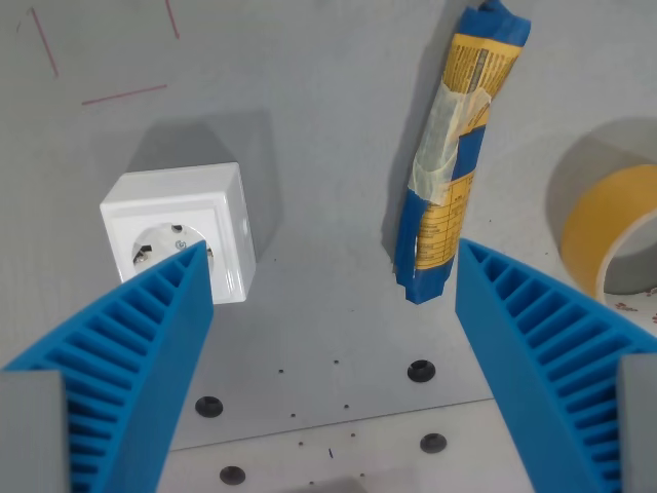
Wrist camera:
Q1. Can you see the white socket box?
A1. Yes.

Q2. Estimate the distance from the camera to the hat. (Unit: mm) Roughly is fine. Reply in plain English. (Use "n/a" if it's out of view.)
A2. n/a

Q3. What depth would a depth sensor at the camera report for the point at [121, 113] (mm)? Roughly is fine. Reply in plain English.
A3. The distance from the camera to the point at [121, 113] is 327mm.

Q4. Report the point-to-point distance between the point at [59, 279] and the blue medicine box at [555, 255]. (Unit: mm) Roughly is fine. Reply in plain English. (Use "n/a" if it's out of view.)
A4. n/a

